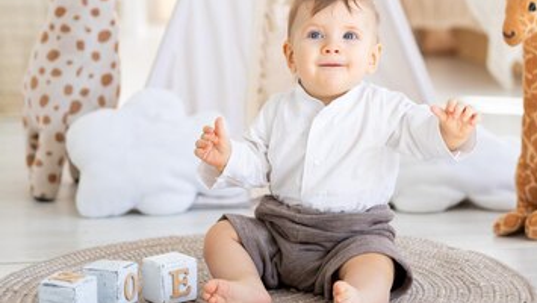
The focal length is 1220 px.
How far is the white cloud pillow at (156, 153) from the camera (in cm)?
263.5
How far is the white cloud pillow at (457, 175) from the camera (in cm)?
266.2
